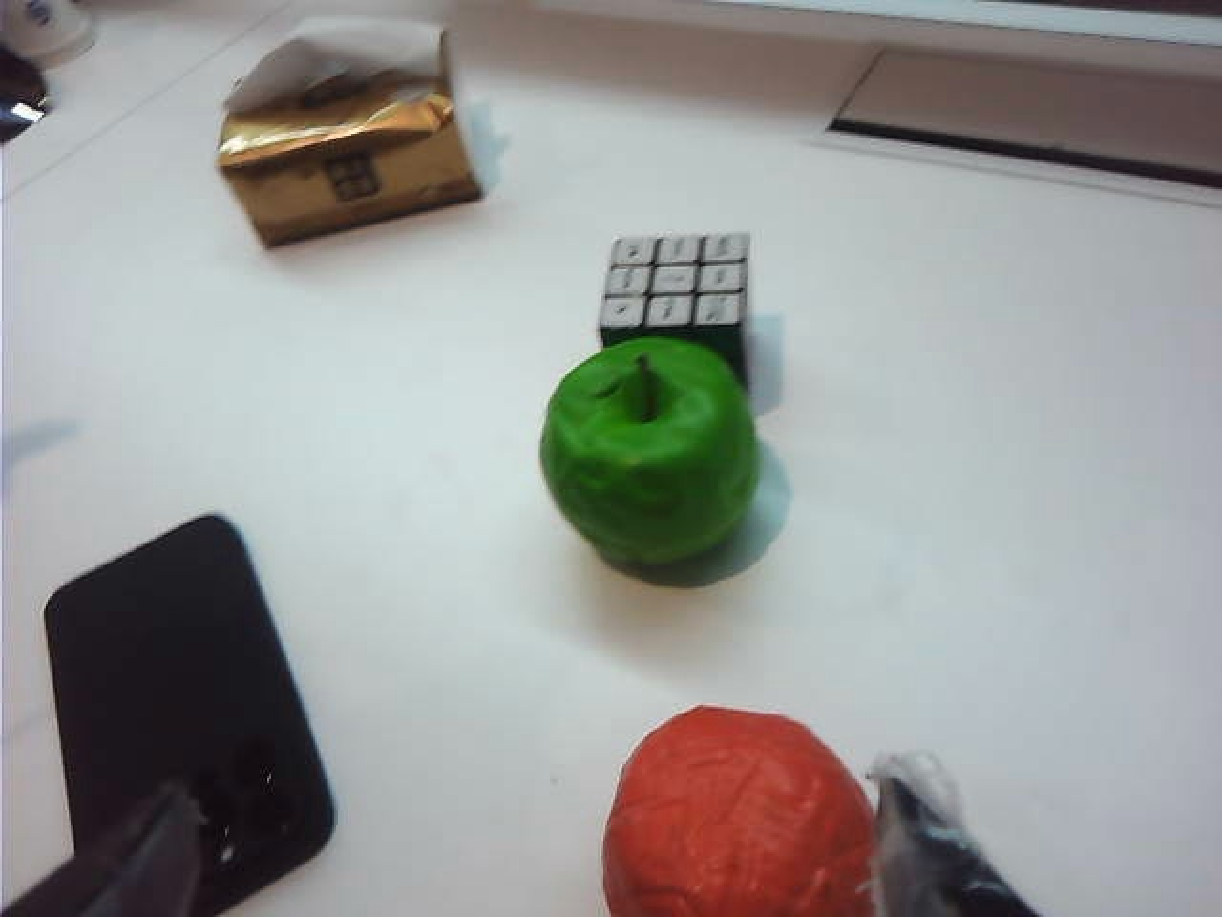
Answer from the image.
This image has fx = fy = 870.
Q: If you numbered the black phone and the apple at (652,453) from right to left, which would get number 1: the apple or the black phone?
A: The apple
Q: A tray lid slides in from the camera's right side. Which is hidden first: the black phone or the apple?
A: The apple
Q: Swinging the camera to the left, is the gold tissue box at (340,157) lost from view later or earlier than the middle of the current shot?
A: Later
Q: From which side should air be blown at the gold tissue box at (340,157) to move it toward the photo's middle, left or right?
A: Left
